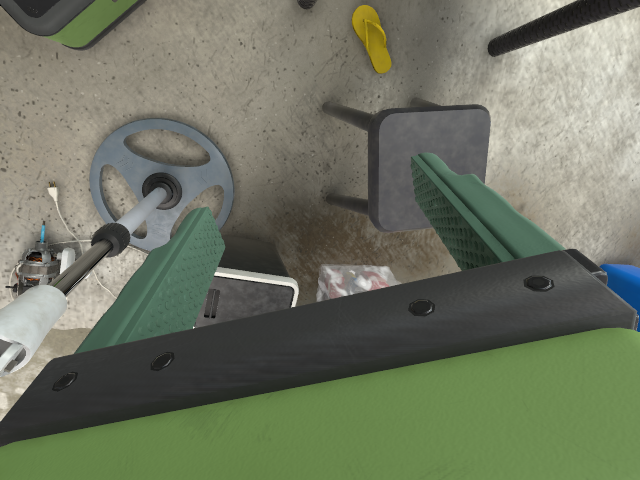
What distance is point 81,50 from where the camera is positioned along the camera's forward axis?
0.95m

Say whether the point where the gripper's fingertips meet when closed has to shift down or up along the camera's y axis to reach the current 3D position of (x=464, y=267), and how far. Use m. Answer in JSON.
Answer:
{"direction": "down", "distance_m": 0.027}

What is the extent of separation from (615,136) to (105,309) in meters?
1.91

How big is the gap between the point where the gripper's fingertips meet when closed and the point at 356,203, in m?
0.83

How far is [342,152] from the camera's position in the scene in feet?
4.02

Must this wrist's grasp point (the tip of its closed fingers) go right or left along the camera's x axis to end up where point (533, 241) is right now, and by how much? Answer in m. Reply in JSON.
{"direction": "right", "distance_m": 0.057}

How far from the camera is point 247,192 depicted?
1.21m

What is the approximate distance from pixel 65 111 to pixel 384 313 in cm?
127.1

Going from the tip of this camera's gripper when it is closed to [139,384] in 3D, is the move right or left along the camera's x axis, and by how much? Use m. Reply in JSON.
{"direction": "left", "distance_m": 0.030}

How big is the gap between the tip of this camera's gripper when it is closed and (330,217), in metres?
1.11

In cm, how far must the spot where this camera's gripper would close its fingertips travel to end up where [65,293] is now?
45.8

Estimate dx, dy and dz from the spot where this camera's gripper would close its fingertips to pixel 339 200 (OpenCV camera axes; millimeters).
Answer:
(62, -102, 950)

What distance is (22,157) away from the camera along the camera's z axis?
3.492 feet

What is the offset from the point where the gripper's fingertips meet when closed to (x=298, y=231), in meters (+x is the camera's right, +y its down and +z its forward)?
(-0.070, -0.011, 1.100)

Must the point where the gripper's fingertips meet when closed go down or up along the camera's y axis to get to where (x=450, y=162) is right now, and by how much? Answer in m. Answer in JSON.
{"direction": "up", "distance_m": 0.154}

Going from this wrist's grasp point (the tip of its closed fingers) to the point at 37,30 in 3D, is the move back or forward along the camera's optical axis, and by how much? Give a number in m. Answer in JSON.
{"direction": "forward", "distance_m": 0.581}

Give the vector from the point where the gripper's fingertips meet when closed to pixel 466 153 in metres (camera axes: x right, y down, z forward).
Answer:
(0.328, -0.174, 0.649)

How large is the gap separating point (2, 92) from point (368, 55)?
3.352 feet

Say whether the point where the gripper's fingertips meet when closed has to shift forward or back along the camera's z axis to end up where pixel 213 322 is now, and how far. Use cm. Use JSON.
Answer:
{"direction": "forward", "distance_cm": 75.7}

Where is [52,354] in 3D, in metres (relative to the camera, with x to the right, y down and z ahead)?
(-0.974, 0.417, 1.369)
